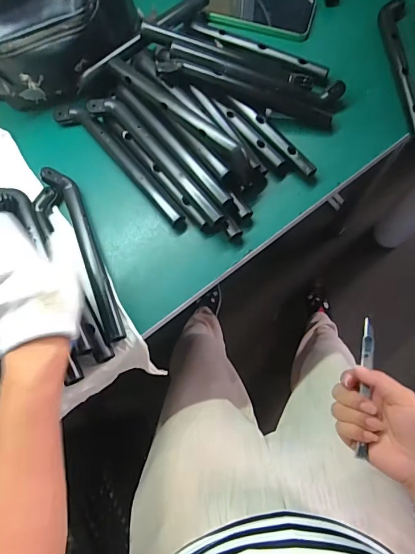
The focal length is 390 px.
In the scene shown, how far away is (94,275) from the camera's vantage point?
0.500 metres

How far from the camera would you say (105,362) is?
19.13 inches

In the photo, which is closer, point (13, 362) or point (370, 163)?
point (13, 362)

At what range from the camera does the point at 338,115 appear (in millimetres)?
557

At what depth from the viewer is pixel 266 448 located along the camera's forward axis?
54.5cm

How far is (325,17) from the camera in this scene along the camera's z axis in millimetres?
625

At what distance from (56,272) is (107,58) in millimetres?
322

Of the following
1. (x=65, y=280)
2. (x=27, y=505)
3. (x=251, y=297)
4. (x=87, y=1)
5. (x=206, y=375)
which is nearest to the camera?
(x=27, y=505)

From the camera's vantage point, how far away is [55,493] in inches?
13.64

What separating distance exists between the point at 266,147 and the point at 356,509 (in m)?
0.465

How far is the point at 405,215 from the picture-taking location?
1.151m

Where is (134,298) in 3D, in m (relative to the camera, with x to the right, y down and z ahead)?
(-0.093, 0.029, 0.516)

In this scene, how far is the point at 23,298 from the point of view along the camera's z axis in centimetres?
37.0

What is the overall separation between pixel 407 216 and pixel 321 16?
0.713 metres

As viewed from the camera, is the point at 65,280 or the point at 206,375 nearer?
the point at 65,280

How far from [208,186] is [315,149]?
0.173m

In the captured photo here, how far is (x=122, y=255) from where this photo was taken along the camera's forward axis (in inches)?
20.81

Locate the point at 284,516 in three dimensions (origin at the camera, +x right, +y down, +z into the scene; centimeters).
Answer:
(7.9, 24.6, 39.5)

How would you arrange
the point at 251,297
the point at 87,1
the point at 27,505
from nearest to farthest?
the point at 27,505
the point at 87,1
the point at 251,297

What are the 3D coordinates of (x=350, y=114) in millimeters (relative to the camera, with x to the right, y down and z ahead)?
(207, -233, 559)

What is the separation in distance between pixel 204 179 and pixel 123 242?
136 millimetres

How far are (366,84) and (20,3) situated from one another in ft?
1.494

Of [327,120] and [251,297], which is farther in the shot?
[251,297]
